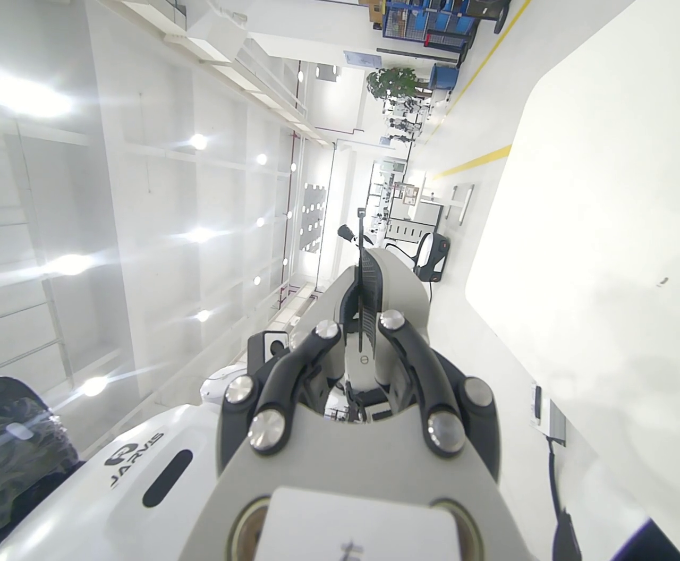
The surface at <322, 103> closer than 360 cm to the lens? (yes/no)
No
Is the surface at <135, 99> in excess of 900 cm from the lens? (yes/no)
No
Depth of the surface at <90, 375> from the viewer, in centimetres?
Approximately 375.2 cm.
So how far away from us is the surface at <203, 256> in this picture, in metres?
The camera is 5.257 m from the surface at <203, 256>.
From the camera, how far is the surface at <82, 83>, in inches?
Maybe 124.0 in.
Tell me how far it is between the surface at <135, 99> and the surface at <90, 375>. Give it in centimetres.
About 442.5 cm, straight-line.
